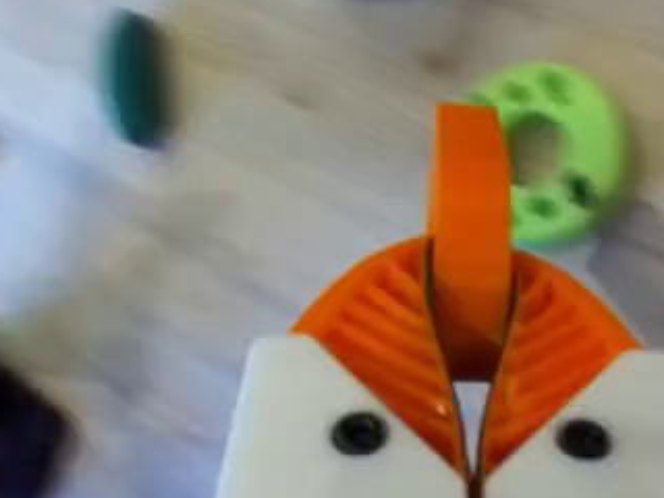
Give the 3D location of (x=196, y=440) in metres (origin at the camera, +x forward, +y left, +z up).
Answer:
(0.461, 0.076, -0.111)

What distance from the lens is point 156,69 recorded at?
515 millimetres

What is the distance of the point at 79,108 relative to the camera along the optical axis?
1.833 feet

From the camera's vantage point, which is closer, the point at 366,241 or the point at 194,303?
the point at 366,241

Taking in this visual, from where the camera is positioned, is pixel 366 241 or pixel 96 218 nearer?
pixel 366 241

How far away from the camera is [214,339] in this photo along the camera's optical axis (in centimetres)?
46.5

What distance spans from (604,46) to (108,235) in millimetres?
336

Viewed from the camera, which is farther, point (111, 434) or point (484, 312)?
point (111, 434)

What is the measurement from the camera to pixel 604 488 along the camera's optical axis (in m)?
0.12

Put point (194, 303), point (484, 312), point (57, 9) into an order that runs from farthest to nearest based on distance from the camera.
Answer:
point (57, 9) > point (194, 303) > point (484, 312)

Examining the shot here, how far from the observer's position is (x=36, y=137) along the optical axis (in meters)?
0.58

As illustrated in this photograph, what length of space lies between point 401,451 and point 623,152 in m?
0.25

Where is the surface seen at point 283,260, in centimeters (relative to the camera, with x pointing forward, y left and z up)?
(44.6, 2.7, -0.6)

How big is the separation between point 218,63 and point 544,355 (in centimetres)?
38.1

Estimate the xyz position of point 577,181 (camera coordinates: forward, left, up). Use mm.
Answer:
(341, -114, 32)

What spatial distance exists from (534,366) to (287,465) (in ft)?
0.19

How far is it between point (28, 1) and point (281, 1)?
234 mm

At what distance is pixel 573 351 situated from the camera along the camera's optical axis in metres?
0.16

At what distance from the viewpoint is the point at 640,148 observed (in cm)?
34.2

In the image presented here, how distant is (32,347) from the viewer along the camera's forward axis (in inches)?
21.69

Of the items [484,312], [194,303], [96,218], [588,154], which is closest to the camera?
[484,312]

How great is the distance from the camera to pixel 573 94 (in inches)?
13.56

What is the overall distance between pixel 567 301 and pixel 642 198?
0.19 metres
